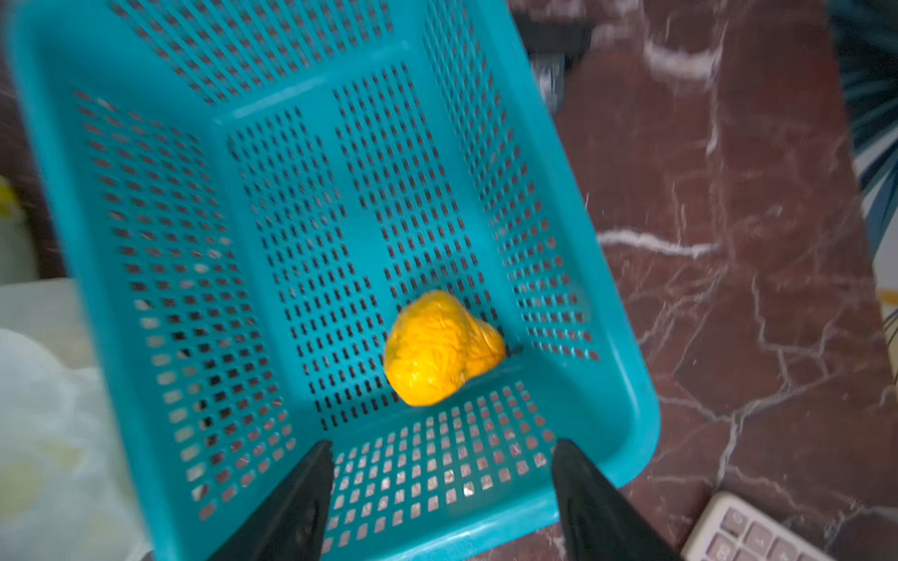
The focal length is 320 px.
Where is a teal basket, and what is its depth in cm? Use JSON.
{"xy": [300, 162], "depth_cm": 27.3}
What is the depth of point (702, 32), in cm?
27.4
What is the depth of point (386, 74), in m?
0.275
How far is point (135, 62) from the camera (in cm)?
20.9
